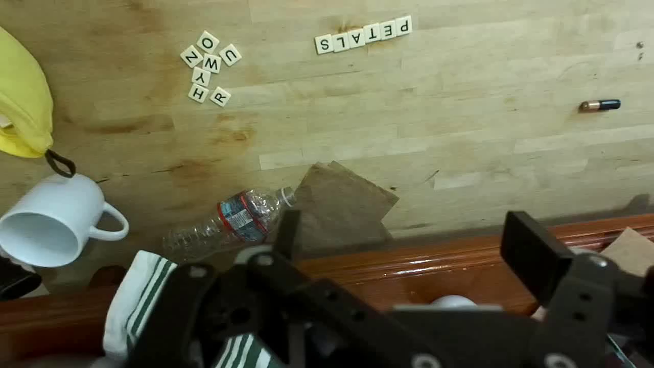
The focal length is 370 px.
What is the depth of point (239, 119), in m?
0.473
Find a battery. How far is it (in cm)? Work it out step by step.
Pixel: (600, 106)
Edge pixels: (579, 106), (620, 104)
Size in pixels = sqrt((620 - 579)^2 + (106 - 104)^2) = 41 px
True size ≈ 5.7 cm
Depth = focal length * true size / size in pixels = 370 * 5.7 / 41 = 51.4 cm
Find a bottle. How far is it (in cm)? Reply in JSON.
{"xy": [243, 217], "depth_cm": 49.6}
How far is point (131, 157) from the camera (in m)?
0.484
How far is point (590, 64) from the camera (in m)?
0.490
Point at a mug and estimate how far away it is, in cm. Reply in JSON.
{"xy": [66, 205], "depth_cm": 42.7}
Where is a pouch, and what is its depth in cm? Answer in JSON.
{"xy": [22, 96], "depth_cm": 39.0}
